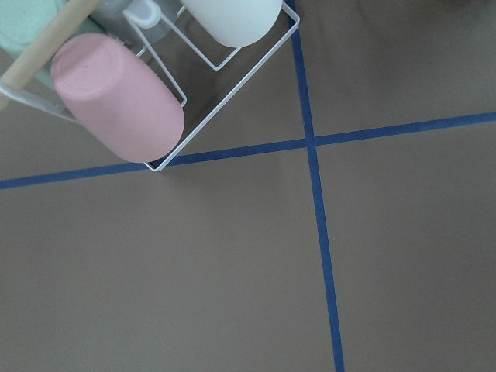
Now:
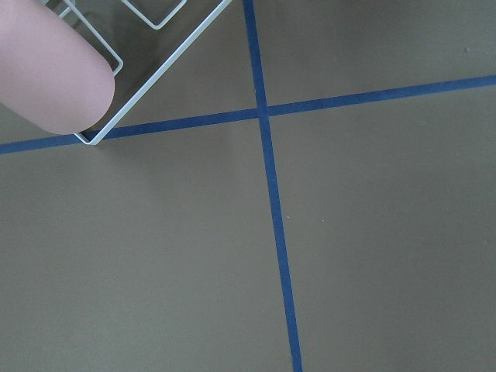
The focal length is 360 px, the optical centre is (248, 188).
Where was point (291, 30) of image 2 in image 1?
[336, 69]
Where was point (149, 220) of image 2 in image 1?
[205, 240]
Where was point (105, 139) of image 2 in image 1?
[167, 166]
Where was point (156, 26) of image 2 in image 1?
[216, 67]
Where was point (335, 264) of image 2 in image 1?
[379, 284]
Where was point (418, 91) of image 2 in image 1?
[455, 122]
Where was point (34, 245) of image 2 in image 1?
[102, 261]
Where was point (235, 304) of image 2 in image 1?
[284, 320]
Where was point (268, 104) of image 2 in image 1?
[315, 134]
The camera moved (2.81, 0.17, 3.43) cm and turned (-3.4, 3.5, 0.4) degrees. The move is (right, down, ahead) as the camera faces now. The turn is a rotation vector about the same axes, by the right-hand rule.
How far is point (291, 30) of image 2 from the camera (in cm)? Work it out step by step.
Match in image 1: (336, 69)
Lens distortion: small
Corrected for the turn = (336, 69) rotated by (3.4, -3.5, -0.4) degrees = (314, 46)
Shift in x = 314 - 291 = 23 px
Pixels from centre = 314 - 248 = 66 px
Depth = (focal length * move right - pixels from centre * move ahead) / shift = (360 * 2.81 - 66 * 3.43) / 23 = (1011.6 - 226.38) / 23 = 785.22 / 23 = 34.1 cm
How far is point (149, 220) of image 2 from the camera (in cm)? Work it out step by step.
Match in image 1: (205, 240)
Lens distortion: small
Corrected for the turn = (205, 240) rotated by (3.4, -3.5, -0.4) degrees = (183, 219)
Shift in x = 183 - 149 = 34 px
Pixels from centre = 183 - 248 = -65 px
Depth = (focal length * move right - pixels from centre * move ahead) / shift = (360 * 2.81 - (-65) * 3.43) / 34 = (1011.6 - (-222.95)) / 34 = 1234.55 / 34 = 36.3 cm
